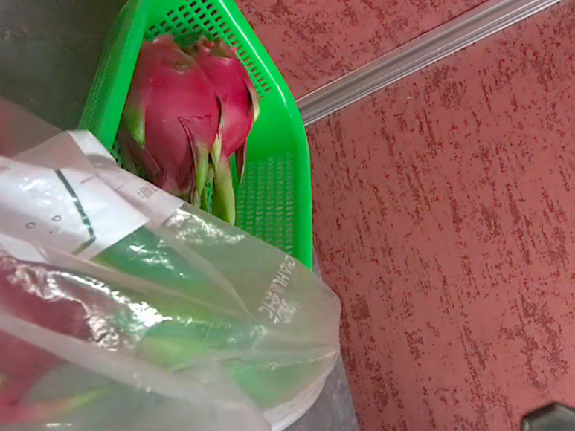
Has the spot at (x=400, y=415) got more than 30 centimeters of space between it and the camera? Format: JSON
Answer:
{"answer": true}
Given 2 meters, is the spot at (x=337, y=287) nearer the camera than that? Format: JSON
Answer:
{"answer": true}
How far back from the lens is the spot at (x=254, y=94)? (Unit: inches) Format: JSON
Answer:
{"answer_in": 20.8}
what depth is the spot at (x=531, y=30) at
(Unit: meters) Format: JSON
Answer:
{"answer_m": 0.766}
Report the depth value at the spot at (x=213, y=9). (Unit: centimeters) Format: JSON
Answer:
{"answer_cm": 55.1}
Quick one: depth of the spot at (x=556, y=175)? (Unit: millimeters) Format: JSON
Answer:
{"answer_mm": 724}
